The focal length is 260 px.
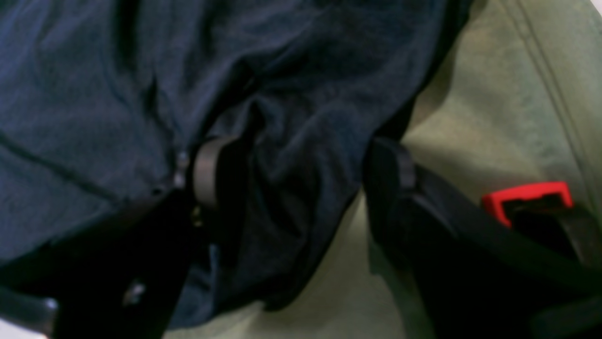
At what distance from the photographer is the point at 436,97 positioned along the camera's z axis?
111 mm

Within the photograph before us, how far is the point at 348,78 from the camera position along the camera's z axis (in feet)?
0.377

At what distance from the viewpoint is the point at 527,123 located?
10.3 centimetres
